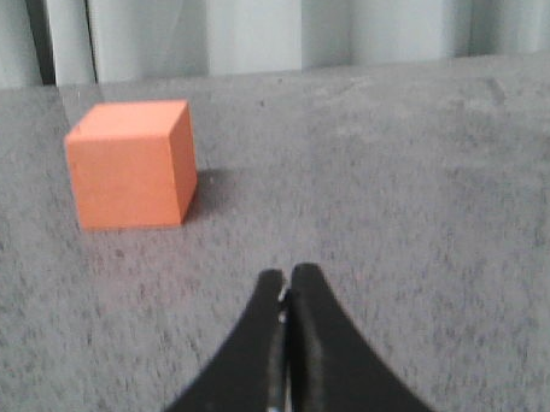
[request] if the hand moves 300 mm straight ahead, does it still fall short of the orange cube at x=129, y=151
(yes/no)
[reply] no
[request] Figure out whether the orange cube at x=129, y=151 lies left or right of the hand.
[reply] left
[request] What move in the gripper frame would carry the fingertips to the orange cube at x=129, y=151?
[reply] left: 96 mm, then down: 50 mm, then forward: 221 mm
